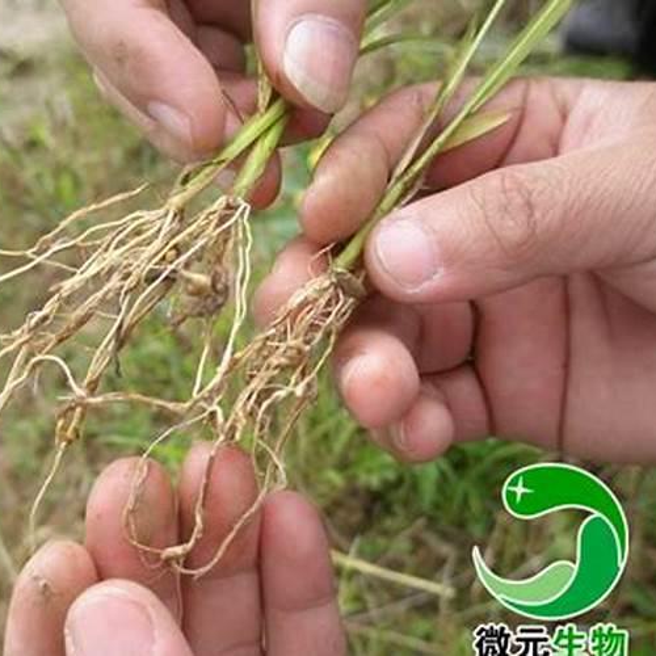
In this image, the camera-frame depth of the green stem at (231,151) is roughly 32.8 centimetres.
